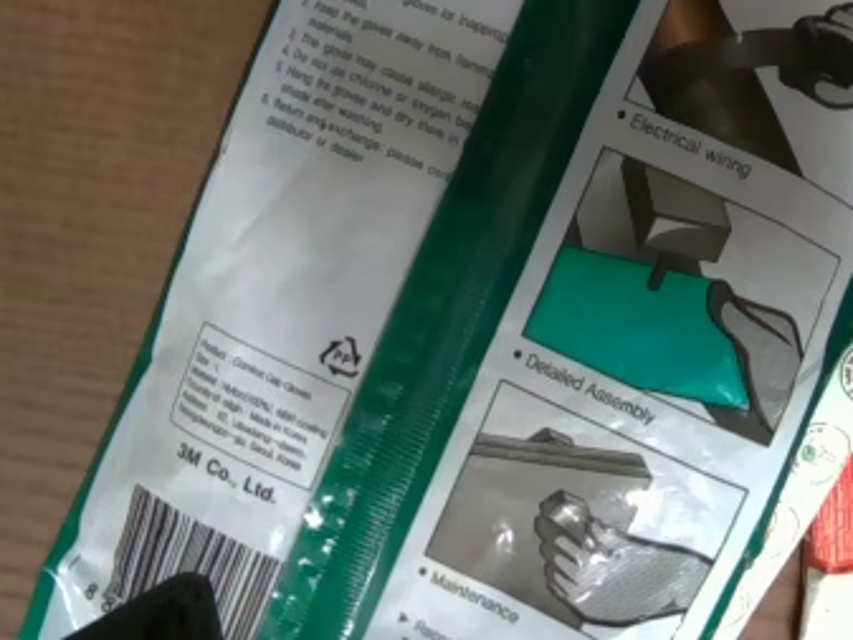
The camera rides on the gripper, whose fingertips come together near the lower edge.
The remaining forward travel before the fingers are even with the barcode at <170, 545> is 5.7 centimeters.
The along-axis distance from the fingertips to the bag at <547, 380> works out to 6.0 centimeters.
